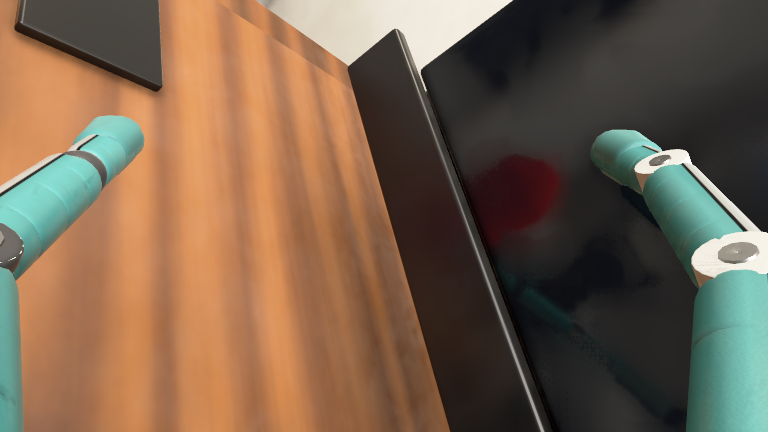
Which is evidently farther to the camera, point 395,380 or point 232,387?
point 395,380

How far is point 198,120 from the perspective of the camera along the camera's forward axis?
1.024 ft

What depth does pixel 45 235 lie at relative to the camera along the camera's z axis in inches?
3.60

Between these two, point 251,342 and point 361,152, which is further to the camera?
point 361,152

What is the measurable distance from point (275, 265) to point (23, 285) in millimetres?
138

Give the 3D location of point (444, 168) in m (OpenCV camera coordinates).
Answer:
(0.029, -0.023, 0.224)

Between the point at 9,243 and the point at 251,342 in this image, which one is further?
the point at 251,342

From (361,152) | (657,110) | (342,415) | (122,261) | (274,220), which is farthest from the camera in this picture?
(361,152)

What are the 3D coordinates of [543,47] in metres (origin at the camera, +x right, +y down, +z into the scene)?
(0.072, -0.077, 0.214)

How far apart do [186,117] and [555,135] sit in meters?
0.228

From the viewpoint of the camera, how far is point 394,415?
12.95 inches

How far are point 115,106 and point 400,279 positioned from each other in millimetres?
256

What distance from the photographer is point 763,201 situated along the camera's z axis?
15.3cm

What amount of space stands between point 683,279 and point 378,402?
220mm

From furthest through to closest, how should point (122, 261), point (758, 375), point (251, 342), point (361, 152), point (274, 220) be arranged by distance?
point (361, 152) > point (274, 220) > point (251, 342) > point (122, 261) > point (758, 375)

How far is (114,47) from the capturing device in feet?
0.898

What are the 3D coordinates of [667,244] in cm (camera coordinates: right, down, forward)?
(10.1, 1.0, 16.7)

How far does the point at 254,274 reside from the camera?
0.288m

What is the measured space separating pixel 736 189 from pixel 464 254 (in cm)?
10.0

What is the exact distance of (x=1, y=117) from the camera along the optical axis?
0.699ft

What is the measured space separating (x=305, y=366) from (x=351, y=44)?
1485 millimetres

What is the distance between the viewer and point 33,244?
0.087 meters

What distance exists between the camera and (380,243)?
42.2cm
